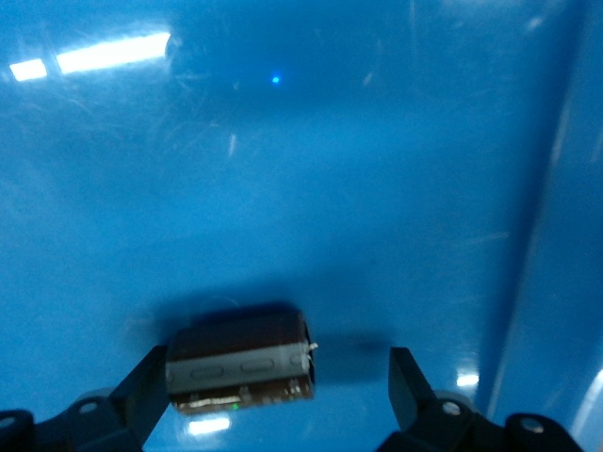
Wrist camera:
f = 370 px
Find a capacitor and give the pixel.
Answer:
(240, 362)
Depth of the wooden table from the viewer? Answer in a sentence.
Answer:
The camera can't see the wooden table from here.
